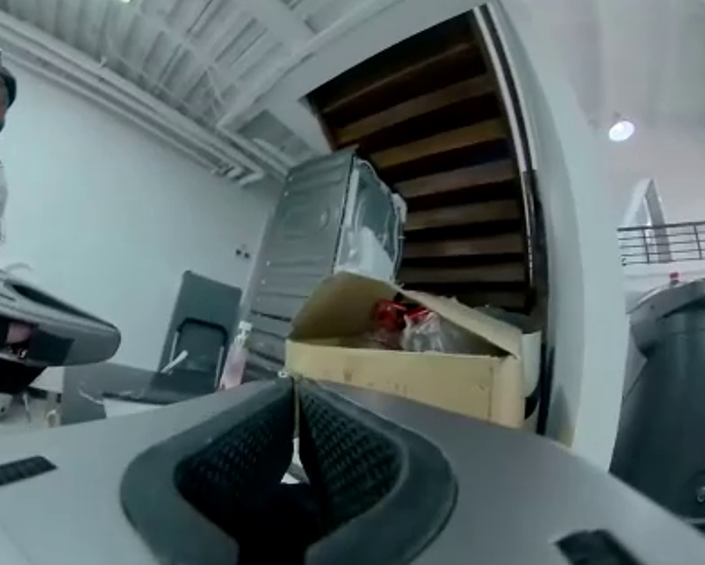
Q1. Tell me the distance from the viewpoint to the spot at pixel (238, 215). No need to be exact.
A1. 2.7 m.

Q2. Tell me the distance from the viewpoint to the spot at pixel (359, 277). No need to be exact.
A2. 0.8 m.

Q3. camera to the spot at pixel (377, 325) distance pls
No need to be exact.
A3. 1.0 m.

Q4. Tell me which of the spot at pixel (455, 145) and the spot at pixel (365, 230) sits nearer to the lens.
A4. The spot at pixel (365, 230).

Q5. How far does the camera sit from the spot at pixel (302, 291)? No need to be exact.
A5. 1.1 m.

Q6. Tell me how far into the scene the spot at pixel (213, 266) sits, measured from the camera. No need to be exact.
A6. 2.5 m.

